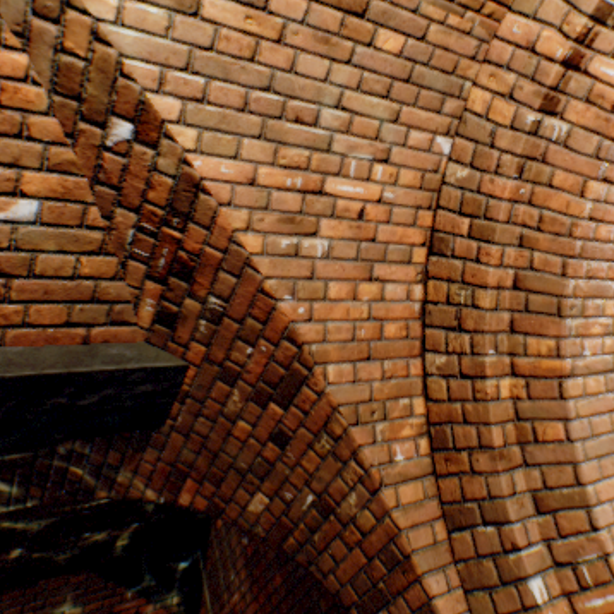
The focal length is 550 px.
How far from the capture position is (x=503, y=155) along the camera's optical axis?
222cm

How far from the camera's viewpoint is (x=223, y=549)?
534 centimetres

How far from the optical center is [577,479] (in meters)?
2.12

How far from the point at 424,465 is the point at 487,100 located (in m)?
1.72

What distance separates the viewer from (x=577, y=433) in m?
2.14

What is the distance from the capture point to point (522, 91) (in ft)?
6.94

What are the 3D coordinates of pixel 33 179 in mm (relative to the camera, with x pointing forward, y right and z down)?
(2143, -983, -483)

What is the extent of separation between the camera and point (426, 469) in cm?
264

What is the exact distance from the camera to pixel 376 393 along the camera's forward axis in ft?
8.51

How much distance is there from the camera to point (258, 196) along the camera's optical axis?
224 centimetres

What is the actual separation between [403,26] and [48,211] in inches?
62.8

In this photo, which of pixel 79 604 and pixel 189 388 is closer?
pixel 189 388

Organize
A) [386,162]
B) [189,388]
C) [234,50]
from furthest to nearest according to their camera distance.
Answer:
1. [189,388]
2. [386,162]
3. [234,50]

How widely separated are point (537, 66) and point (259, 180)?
4.04ft

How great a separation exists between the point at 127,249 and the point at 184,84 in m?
0.77

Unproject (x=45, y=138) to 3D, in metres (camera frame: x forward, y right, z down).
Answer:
(2.07, -0.92, -0.62)

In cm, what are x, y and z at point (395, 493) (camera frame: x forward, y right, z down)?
(253, 41, 82)

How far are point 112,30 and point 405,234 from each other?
1487mm

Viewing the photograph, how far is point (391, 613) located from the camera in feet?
8.68

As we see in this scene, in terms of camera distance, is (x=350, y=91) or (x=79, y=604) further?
(x=79, y=604)

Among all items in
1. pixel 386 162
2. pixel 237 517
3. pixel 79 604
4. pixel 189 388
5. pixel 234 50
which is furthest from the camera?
pixel 79 604

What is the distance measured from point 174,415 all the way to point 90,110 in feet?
5.44
